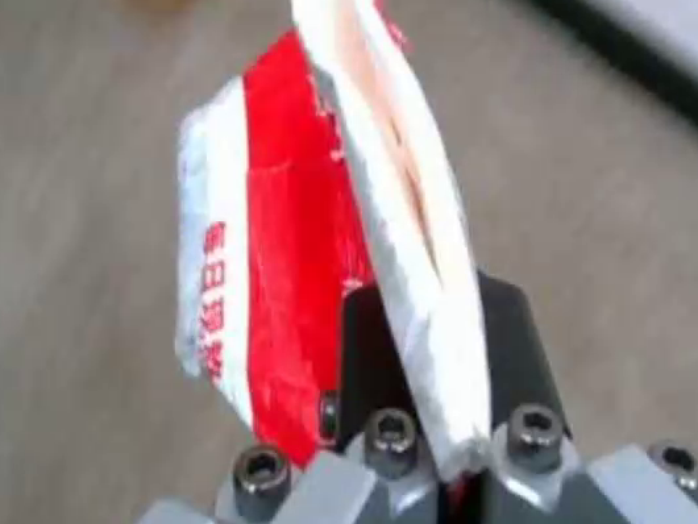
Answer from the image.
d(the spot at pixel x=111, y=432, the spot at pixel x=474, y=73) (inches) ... 17.9
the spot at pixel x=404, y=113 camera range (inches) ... 4.6
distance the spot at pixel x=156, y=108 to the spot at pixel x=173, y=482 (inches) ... 9.3
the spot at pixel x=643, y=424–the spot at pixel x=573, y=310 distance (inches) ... 3.5
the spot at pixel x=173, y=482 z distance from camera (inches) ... 14.5
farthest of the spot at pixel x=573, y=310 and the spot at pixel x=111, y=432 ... spot at pixel x=573, y=310
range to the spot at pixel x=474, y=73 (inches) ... 26.2
